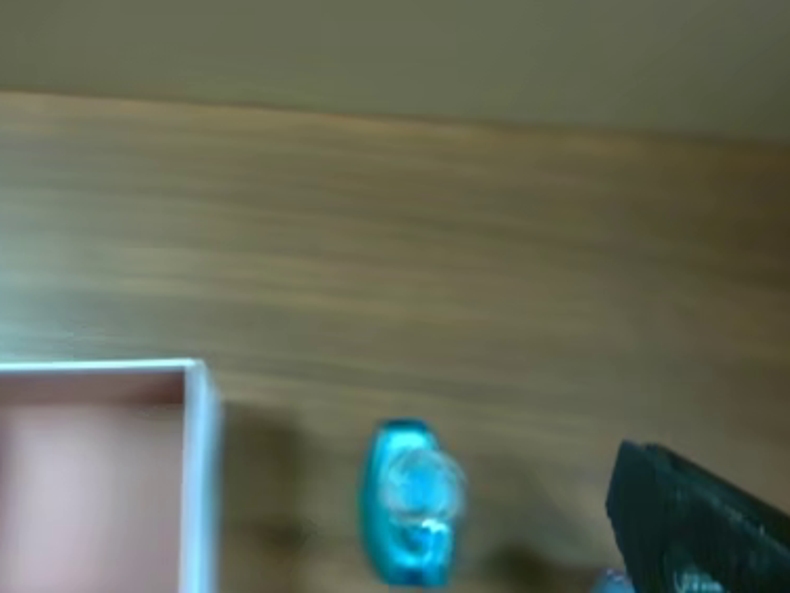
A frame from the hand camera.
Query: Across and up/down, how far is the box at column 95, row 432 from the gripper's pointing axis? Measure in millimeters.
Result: 151 millimeters left / 251 millimeters down.
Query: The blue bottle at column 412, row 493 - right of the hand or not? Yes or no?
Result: Yes.
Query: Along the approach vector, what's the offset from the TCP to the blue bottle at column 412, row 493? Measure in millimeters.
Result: 144 millimeters.
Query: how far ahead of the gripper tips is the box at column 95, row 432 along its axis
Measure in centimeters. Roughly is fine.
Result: 29 centimeters.
